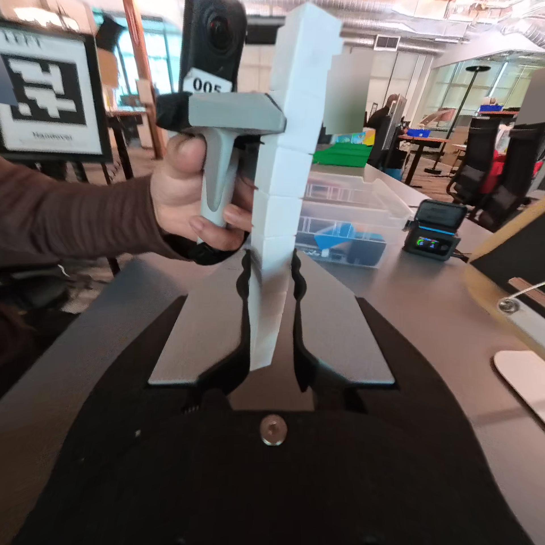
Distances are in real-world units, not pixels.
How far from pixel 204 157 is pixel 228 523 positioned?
0.540 ft

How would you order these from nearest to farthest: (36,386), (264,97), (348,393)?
(348,393), (264,97), (36,386)

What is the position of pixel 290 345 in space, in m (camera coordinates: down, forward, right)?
(0.079, 0.247, 0.020)

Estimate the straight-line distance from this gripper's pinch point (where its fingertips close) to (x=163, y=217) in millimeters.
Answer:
140

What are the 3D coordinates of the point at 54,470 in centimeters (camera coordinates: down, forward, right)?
(4.1, 4.7, -4.5)

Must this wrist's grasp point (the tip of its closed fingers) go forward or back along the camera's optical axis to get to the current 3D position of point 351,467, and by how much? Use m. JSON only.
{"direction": "back", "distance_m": 0.108}

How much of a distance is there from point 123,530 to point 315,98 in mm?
133

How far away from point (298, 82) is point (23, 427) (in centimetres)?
28.3

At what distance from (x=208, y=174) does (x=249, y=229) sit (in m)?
0.06

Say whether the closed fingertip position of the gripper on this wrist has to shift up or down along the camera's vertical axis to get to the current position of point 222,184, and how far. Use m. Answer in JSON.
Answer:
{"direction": "up", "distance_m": 0.036}

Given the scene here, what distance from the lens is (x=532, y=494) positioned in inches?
6.26

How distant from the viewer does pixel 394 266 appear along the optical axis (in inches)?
15.47

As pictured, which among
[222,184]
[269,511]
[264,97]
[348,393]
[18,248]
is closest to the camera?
[269,511]

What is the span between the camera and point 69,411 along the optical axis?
0.18 meters

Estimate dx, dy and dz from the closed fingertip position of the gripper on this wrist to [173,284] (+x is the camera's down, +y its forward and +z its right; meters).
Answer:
(0.031, 0.163, -0.136)

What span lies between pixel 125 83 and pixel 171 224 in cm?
659.3

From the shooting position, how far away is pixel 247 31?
124.7cm

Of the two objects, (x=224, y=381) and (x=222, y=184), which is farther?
(x=222, y=184)

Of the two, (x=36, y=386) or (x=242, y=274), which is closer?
(x=242, y=274)

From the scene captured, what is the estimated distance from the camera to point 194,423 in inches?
1.99

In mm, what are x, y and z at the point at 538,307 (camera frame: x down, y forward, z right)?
(27, 174, 202)

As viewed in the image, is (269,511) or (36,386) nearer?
(269,511)

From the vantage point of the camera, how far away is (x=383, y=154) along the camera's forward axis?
1672 mm

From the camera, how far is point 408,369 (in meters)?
0.07

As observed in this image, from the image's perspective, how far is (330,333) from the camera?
0.08m

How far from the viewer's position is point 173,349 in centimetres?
7.2

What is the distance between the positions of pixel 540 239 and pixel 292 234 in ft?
0.75
